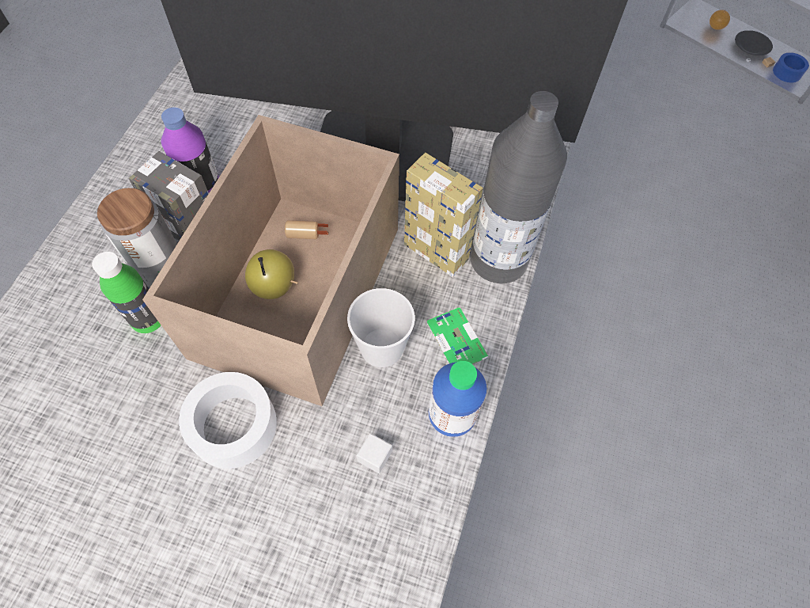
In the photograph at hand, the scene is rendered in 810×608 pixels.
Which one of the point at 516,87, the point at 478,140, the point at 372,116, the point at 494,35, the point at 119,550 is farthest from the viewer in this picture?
the point at 478,140

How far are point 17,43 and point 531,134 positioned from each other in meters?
2.432

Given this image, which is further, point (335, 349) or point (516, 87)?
point (516, 87)

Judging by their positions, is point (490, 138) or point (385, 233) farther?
point (490, 138)

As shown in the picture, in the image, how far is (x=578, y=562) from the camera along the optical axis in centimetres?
151.5

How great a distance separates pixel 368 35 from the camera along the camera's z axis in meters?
0.814

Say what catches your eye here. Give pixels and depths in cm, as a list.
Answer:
- bottle (125, 291): 77.2 cm
- cube (374, 453): 75.9 cm

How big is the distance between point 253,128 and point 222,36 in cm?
14.8

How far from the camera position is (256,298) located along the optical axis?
890 millimetres

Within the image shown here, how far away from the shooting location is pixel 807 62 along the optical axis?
2.282 meters

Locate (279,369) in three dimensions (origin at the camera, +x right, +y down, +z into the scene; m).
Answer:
(-0.150, 0.078, 0.745)

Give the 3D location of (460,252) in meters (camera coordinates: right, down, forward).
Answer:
(0.078, -0.072, 0.873)

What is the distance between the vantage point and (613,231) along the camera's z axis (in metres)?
1.982

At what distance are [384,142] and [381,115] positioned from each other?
2.76 inches

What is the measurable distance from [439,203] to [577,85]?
0.822ft

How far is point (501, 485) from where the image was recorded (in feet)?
5.245

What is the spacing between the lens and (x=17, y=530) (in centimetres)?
73.9

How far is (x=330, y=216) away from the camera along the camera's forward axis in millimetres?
961
